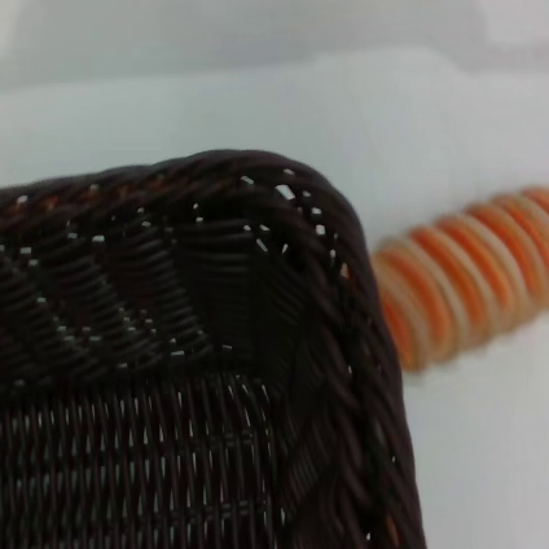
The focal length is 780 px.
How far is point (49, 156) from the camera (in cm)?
44.0
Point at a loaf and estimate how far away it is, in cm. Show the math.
Pixel: (464, 293)
Opposite edges: (465, 207), (514, 330)
Span in the image = √((514 − 465)² + (330 − 207)²) = 132 px
Actual span ≈ 6.5 cm
Depth = focal length × actual span / span in the image = 780 × 6.5 / 132 = 38.4 cm
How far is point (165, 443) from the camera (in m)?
0.379
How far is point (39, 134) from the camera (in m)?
0.444
